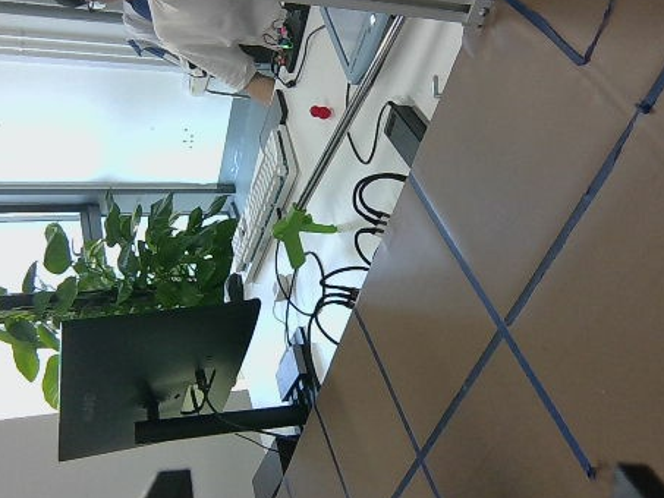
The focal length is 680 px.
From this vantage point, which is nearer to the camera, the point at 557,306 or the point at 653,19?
the point at 653,19

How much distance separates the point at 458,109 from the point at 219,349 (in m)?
0.684

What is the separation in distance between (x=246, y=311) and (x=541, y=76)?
0.706m

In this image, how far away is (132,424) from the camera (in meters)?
1.308

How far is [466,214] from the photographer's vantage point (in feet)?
2.309

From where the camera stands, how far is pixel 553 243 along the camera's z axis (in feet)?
1.929

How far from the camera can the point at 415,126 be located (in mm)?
889

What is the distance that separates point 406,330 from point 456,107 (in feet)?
0.923

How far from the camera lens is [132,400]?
123.8 centimetres

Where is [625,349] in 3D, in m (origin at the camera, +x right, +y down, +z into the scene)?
(0.227, 0.078, 0.520)

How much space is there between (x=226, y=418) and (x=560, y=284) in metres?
0.854

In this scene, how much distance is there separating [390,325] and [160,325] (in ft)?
1.377

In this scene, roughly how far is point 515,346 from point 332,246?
588 millimetres

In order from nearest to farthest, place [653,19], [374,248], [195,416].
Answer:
[653,19] → [374,248] → [195,416]

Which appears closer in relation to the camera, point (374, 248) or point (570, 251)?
point (570, 251)

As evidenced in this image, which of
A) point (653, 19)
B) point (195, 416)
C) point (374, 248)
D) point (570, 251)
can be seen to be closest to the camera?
point (653, 19)

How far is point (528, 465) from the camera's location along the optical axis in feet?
2.079

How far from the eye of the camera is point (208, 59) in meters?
1.724

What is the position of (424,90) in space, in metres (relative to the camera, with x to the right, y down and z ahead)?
(0.122, -0.211, 0.892)

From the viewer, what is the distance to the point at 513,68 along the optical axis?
62.2 centimetres

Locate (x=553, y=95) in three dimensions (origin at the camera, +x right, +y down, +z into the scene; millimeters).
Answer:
(191, -132, 577)

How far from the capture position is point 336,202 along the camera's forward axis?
1.164m
